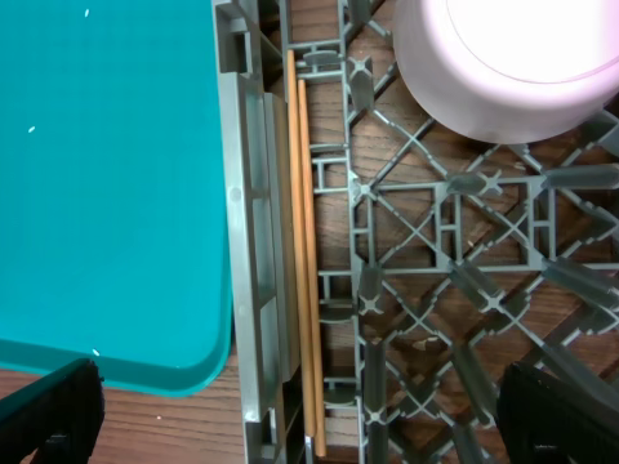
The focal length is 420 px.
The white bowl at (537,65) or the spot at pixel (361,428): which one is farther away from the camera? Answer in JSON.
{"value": "spot at pixel (361,428)"}

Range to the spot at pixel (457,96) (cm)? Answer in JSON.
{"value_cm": 18.4}

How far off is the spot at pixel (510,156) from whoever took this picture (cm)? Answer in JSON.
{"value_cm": 25.2}

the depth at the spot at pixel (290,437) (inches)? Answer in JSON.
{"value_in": 10.0}

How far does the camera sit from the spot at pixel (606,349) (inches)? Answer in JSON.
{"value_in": 10.0}

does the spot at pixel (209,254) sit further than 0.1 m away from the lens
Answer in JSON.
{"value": true}

